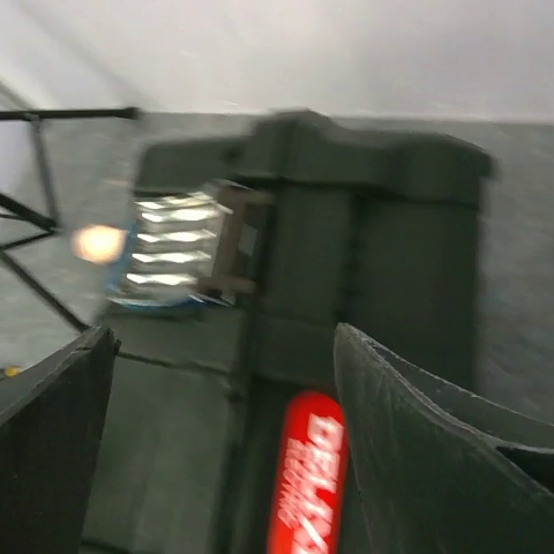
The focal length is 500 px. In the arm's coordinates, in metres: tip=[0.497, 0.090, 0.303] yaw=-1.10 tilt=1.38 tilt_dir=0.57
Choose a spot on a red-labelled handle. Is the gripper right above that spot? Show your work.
Red-labelled handle: pixel (306, 510)
Where the gripper would land: (328, 399)
Offset right in the picture: about -0.015 m
Offset up in the picture: about -0.045 m
Picture right, in the arm's axes = (cos(yaw), sin(yaw)) = (cos(-1.10), sin(-1.10)) = (0.454, -0.891)
Picture up, in the arm's axes = (-sin(yaw), cos(yaw)) = (0.891, 0.454)
Move = offset right * picture right + offset up * picture up = -0.015 * (0.454, -0.891) + (-0.045) * (0.891, 0.454) = (-0.047, -0.007) m
Target = tip + move = (0.497, 0.090) + (-0.047, -0.007) = (0.450, 0.083) m
Length of the move = sqrt((-0.047)^2 + (-0.007)^2) = 0.048 m
Lined up (within 0.02 m)? 0.048 >= 0.02, so no
